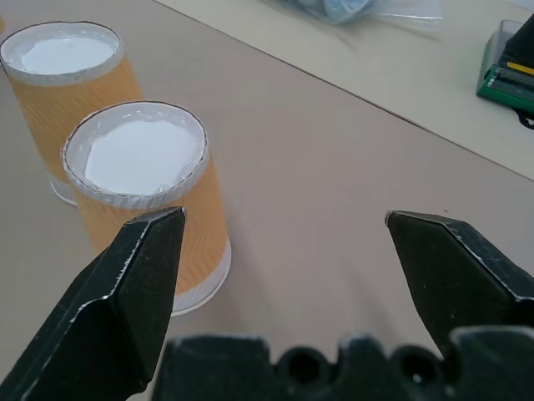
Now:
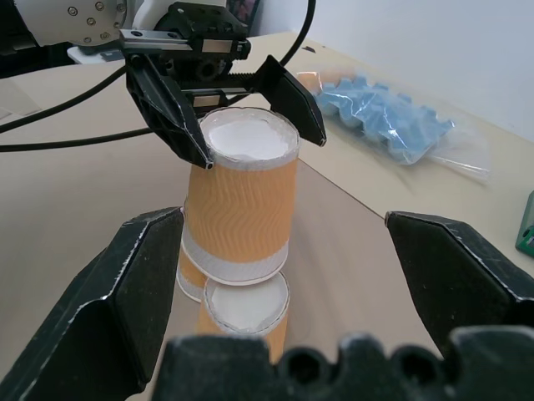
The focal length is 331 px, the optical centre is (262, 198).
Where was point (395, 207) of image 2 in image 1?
[339, 69]
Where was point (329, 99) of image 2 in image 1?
out of view
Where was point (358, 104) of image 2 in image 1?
out of view
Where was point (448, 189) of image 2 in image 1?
[397, 45]
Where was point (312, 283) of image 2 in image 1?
[243, 160]
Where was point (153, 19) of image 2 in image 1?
out of view
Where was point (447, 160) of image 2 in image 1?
[394, 17]
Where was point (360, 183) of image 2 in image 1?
[294, 49]
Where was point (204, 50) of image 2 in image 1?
out of view
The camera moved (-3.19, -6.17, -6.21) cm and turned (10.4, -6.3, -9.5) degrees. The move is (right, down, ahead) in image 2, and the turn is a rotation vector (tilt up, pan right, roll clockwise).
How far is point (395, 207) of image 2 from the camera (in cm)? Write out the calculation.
Match in image 1: (339, 69)
Lens distortion: small
With the camera's turn undone = (339, 69) rotated by (-10.4, 6.3, 9.5) degrees = (389, 148)
Disparity in y = 148 - 207 = -59 px
Pixels from centre = 148 - 198 = -50 px
Depth = (focal length * move down - pixels from centre * move ahead) / disparity = (331 * (-6.17) - (-50) * (-6.21)) / (-59) = (-2042.27 - 310.5) / (-59) = -2352.77 / (-59) = 39.9 cm
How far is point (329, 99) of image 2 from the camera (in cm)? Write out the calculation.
Match in image 1: out of view, so can't triangulate
Depth by eye: about 50.2 cm
